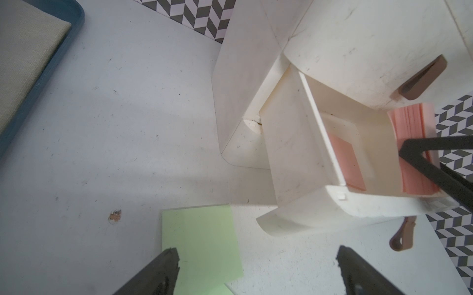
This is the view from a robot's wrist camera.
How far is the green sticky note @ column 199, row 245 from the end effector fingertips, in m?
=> 0.107 metres from the fingertips.
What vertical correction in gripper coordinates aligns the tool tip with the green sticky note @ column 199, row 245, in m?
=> Shift 0.073 metres down.
